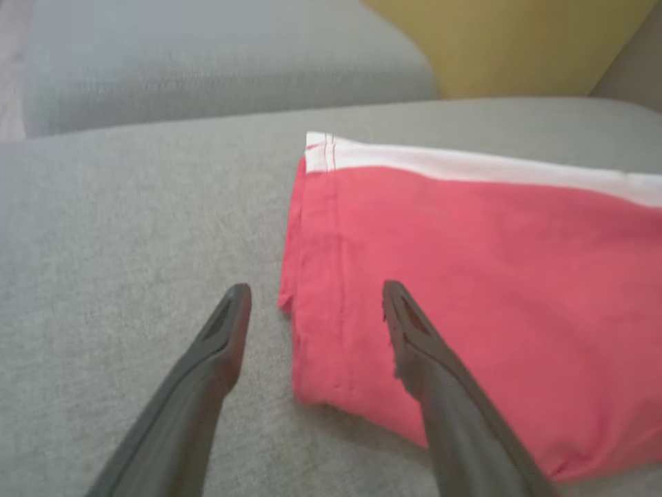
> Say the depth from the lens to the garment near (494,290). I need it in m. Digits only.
0.144
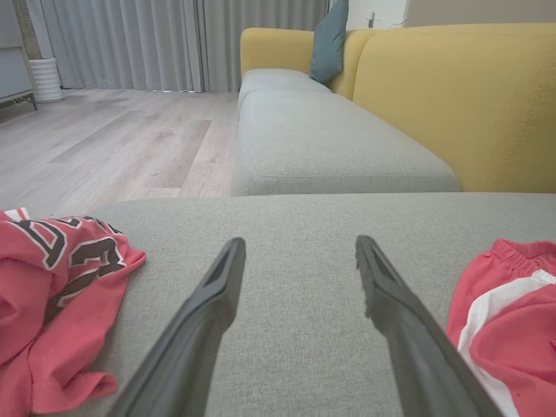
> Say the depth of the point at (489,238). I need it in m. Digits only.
0.343
